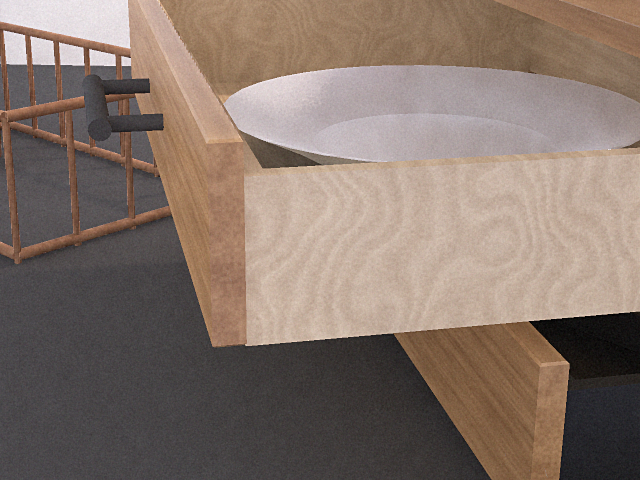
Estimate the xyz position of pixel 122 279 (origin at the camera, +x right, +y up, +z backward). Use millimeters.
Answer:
(-130, -26, -739)

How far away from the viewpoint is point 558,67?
78.7 centimetres

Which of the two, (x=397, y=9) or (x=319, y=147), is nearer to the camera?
(x=319, y=147)

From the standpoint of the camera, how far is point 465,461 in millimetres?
529

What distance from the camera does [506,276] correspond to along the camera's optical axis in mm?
408

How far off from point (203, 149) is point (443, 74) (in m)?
0.372

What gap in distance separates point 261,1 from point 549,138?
244mm

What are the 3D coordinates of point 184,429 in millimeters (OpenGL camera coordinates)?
(-67, -93, -555)

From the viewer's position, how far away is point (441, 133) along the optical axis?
0.645 meters

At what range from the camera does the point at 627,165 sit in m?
0.403

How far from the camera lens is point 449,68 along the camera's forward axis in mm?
724

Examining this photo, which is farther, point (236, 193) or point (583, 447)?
point (583, 447)

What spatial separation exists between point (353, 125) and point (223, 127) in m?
0.287

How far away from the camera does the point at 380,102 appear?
697mm

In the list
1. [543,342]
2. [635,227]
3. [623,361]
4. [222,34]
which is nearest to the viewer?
[635,227]

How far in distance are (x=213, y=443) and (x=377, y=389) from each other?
0.326 feet

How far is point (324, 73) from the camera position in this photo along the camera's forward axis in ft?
2.323

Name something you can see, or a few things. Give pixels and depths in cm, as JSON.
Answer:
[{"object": "plate", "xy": [431, 114], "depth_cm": 68.8}]
